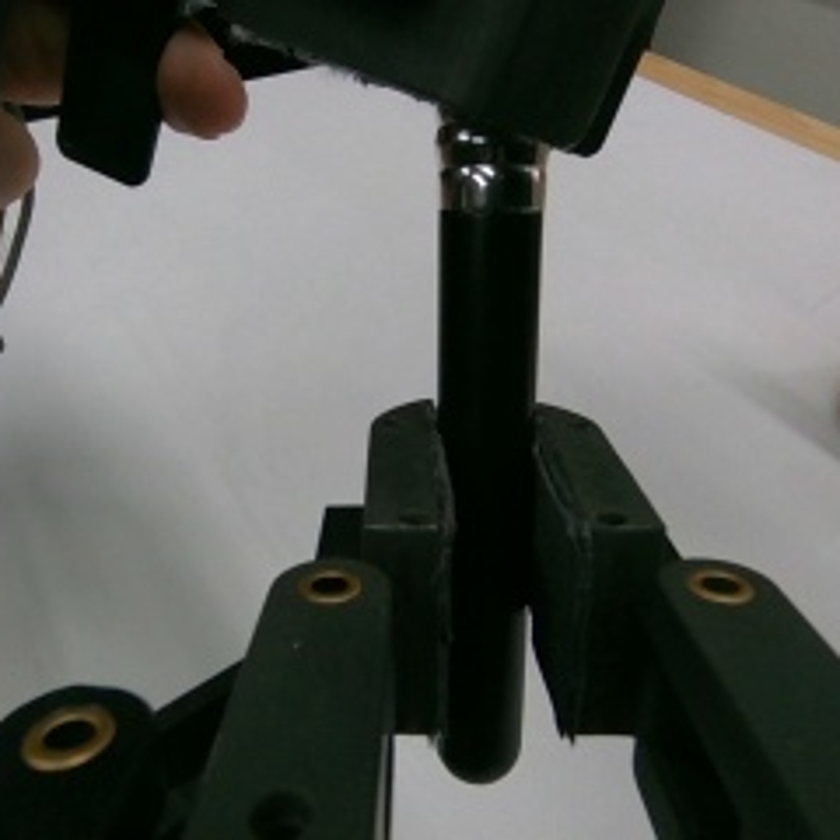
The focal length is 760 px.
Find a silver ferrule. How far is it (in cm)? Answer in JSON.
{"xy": [491, 176], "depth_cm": 7.6}
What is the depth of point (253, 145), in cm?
43.3
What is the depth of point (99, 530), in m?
0.23
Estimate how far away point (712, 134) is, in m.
0.46
